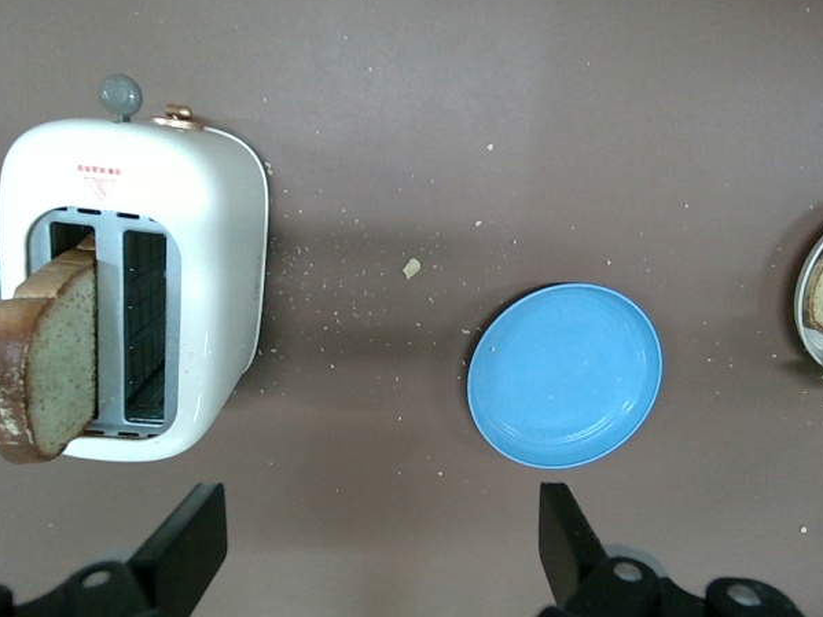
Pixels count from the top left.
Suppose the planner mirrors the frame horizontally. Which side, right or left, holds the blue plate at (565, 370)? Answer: left
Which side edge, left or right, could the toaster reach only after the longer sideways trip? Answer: right
